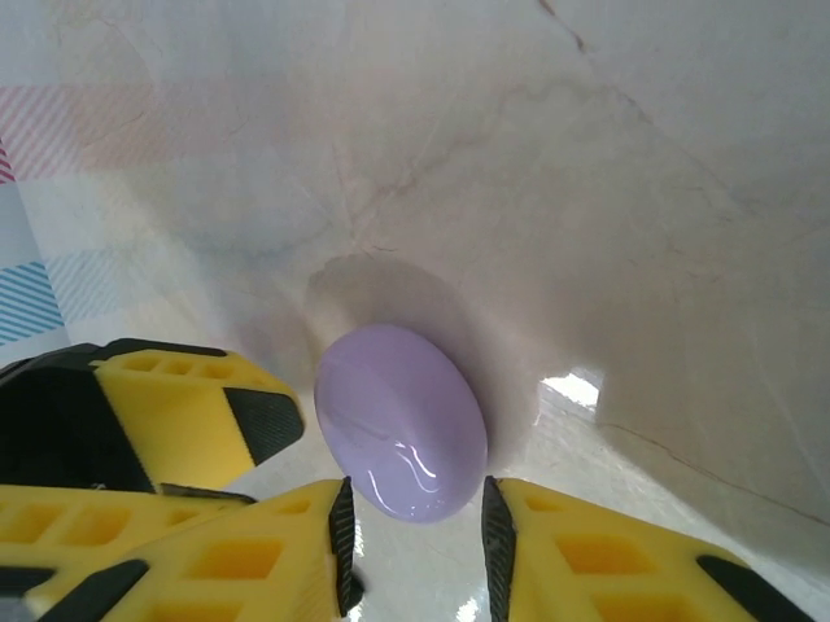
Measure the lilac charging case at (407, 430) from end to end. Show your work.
Physical size ≈ 4.7 cm
Endpoints: (344, 336), (459, 508)
Size in the image = √((459 − 344)² + (508 − 336)²) = 207 px
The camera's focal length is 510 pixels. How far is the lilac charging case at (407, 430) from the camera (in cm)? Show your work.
Depth = focal length × physical size ÷ size in the image = 510 × 4.7 ÷ 207 = 11.6 cm
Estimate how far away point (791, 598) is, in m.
0.08
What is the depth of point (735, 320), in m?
0.07
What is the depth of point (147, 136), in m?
0.20
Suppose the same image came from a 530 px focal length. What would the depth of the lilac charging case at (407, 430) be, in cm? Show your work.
Depth = focal length × physical size ÷ size in the image = 530 × 4.7 ÷ 207 = 12.0 cm
